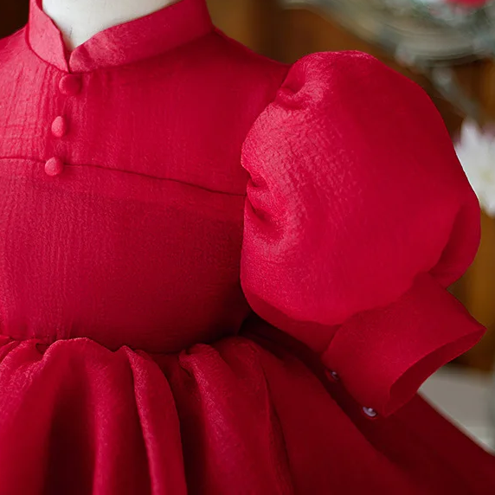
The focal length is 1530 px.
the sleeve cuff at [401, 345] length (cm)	9
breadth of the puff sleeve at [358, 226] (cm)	15
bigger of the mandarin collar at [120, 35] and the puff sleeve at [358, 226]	puff sleeve
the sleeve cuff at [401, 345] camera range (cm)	100
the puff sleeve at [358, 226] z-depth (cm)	97
